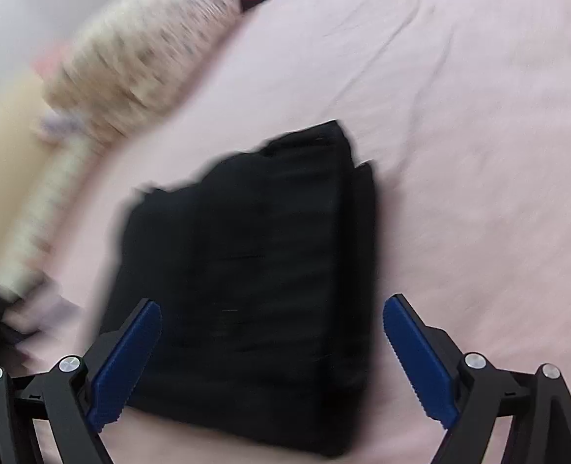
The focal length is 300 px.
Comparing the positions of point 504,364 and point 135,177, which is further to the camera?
point 135,177

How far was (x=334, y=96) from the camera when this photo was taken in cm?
31.8

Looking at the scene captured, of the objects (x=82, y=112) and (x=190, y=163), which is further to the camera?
(x=82, y=112)

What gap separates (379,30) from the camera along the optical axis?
13.86 inches

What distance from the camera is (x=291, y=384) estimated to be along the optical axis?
0.454 feet

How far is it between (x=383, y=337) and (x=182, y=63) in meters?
0.779

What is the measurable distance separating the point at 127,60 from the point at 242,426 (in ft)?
2.598

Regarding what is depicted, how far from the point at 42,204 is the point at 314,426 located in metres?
0.911

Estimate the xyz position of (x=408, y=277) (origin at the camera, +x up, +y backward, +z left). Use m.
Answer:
(-0.027, -0.166, -0.072)

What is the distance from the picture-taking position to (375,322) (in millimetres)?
162

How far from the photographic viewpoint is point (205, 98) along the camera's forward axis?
587 mm

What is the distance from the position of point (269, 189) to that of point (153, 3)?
0.863 metres

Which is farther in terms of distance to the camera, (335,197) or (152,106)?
(152,106)

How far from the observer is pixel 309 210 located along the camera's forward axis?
0.172 metres

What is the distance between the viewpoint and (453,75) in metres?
0.225

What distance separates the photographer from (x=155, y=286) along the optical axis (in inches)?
8.93

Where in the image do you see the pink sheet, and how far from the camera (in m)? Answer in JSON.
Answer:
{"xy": [494, 118], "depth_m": 0.179}

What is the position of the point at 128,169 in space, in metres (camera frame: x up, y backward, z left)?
(0.144, -0.631, 0.368)
